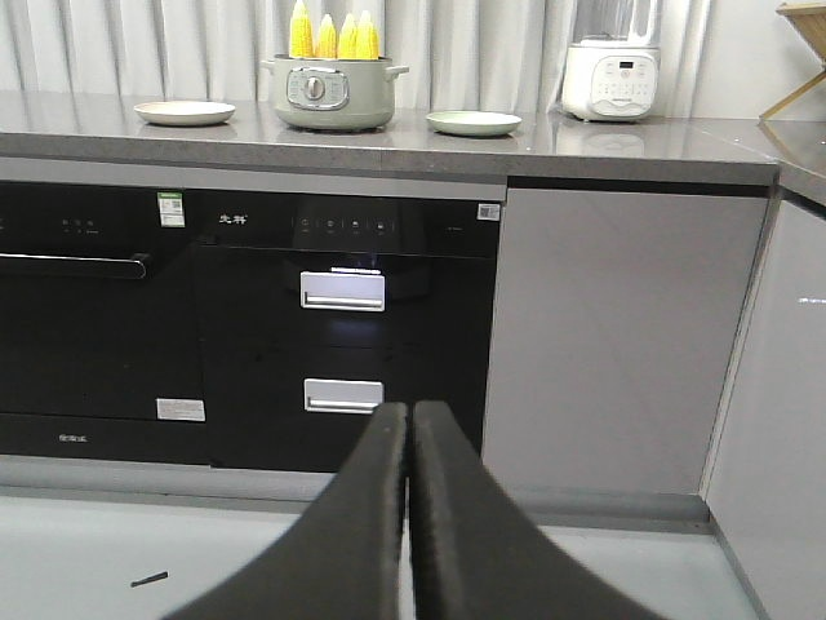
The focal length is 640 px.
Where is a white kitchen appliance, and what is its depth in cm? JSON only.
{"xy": [612, 65], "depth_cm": 145.3}
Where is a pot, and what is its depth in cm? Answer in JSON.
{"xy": [319, 93], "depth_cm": 119.8}
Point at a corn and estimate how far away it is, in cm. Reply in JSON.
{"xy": [300, 25], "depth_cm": 129.6}
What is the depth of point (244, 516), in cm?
144.9
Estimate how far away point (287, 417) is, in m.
1.375
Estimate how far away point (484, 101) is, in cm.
171.5
